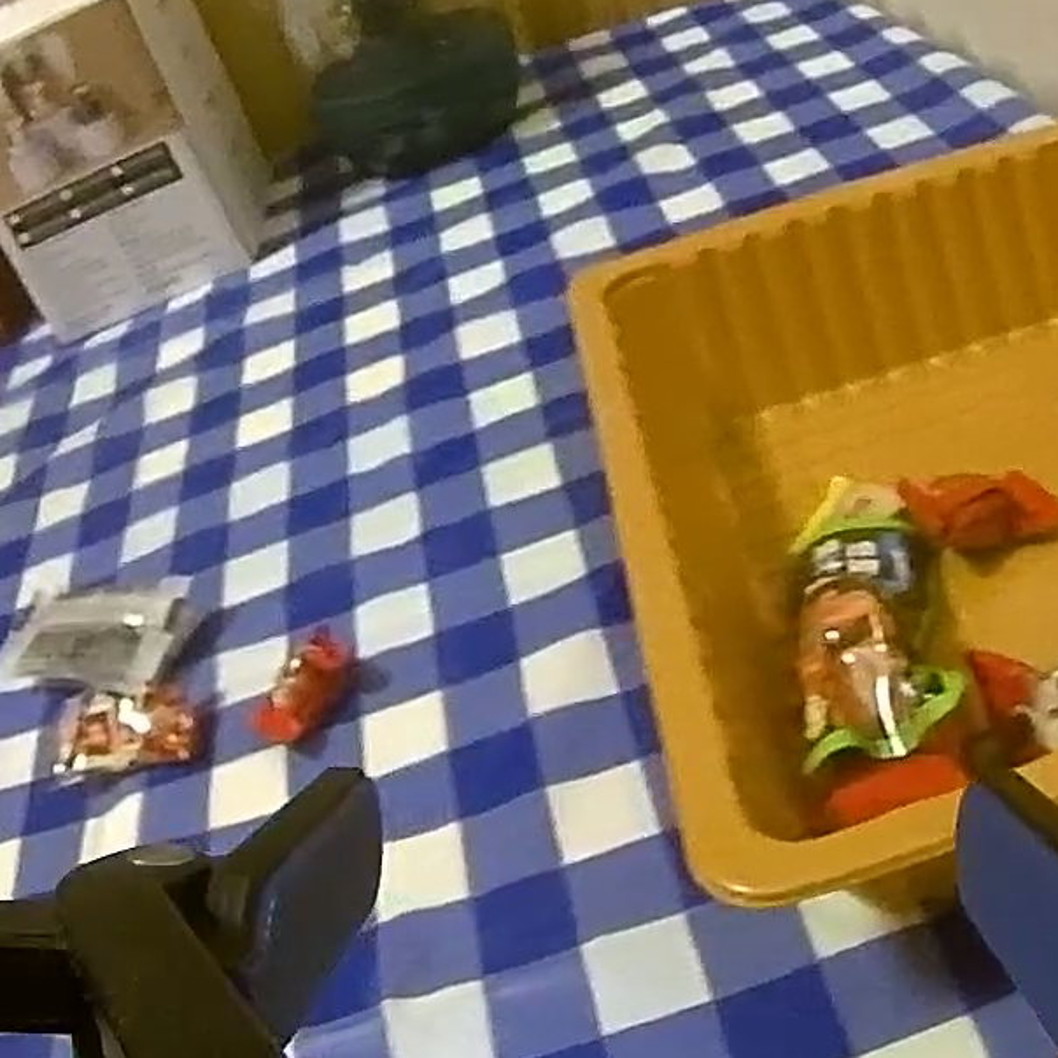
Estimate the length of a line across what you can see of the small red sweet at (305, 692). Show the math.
Real size ≈ 3.9 cm
Endpoints: (276, 742), (337, 639)
Apparent size = √((337 − 276)² + (742 − 639)²) = 120 px
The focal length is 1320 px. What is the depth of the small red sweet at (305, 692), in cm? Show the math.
Distance = focal length × real size ÷ apparent size = 1320 × 3.9 ÷ 120 = 42.9 cm
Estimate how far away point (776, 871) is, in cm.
24.6
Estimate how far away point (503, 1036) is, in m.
0.303
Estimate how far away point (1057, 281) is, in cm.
46.5
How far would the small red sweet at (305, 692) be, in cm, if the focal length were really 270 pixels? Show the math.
Distance = focal length × real size ÷ apparent size = 270 × 3.9 ÷ 120 = 8.8 cm
